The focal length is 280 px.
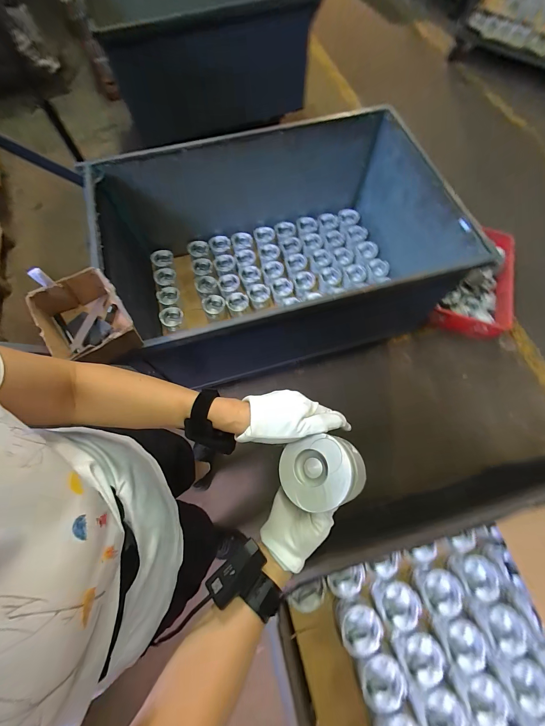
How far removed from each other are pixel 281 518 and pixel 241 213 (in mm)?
1256

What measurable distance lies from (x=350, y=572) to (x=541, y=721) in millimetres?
454

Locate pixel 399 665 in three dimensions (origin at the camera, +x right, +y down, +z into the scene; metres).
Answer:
(0.281, 0.666, 0.613)

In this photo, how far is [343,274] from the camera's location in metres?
1.234

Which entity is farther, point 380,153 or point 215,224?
point 215,224

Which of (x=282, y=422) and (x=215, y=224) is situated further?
(x=215, y=224)

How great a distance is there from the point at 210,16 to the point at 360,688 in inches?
88.43

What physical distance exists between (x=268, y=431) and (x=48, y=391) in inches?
9.69

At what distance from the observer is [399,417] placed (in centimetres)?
119.1

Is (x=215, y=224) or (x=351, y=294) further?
(x=215, y=224)

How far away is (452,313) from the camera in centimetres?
131.8

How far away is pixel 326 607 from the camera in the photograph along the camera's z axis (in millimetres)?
705

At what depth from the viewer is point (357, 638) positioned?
63.3 centimetres

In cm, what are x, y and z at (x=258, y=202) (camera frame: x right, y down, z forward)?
(-6.0, -70.3, 121.8)

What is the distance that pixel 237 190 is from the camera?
3.771 feet

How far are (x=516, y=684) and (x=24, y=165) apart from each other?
267.4 centimetres

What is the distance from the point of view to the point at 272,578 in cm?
34.1

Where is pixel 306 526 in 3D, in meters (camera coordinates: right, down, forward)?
(0.045, 0.216, 0.367)

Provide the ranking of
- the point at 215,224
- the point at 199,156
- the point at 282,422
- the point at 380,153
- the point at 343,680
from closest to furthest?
the point at 282,422
the point at 343,680
the point at 199,156
the point at 380,153
the point at 215,224

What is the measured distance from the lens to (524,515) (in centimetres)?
74.5

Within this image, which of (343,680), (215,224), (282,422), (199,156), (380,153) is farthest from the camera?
(215,224)

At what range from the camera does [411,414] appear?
3.942ft

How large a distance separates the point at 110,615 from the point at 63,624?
10.3 cm
